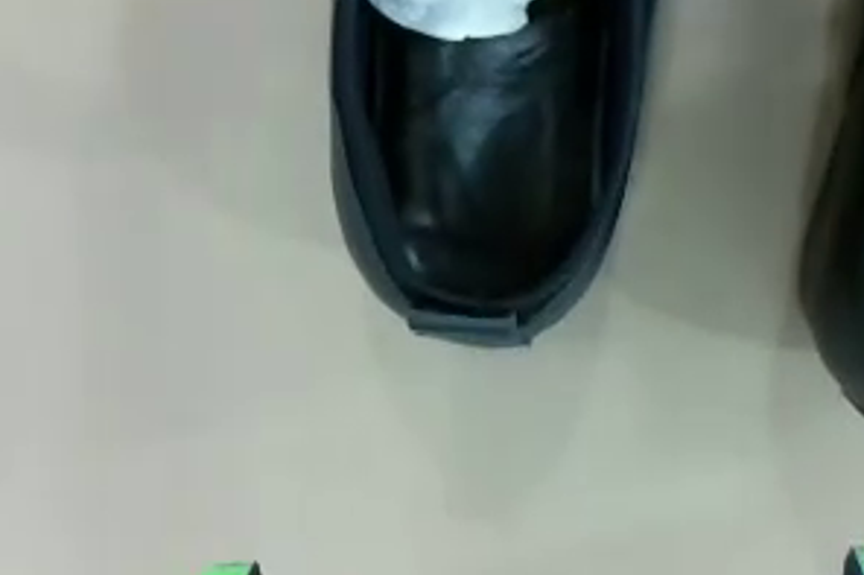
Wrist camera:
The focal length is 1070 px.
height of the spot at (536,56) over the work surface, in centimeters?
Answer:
Its height is 5.8cm.
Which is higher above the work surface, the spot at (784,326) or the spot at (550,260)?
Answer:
The spot at (550,260) is higher.
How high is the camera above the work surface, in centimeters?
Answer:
It's 31.1cm up.
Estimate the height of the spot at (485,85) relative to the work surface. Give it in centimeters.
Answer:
It's 6.1cm up.
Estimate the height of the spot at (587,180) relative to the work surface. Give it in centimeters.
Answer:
It's 7.3cm up.
